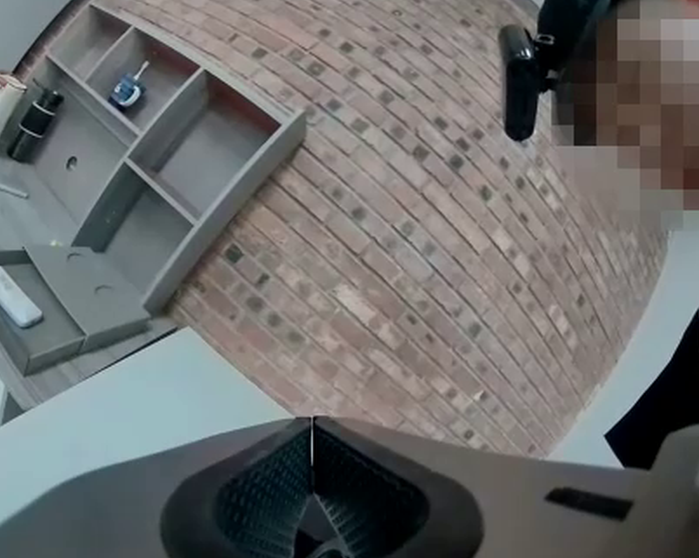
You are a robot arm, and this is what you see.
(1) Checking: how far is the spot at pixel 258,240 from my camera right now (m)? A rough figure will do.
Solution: Depth: 0.61 metres.
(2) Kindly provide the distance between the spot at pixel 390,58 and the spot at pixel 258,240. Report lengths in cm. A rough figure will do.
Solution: 63 centimetres or so.
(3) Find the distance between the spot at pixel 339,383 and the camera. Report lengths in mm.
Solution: 664 millimetres or so.
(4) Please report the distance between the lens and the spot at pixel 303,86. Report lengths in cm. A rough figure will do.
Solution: Its depth is about 60 centimetres.
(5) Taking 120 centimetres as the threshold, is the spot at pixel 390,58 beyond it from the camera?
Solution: No.
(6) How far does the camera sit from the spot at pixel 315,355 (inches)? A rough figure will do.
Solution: It's about 26 inches away.
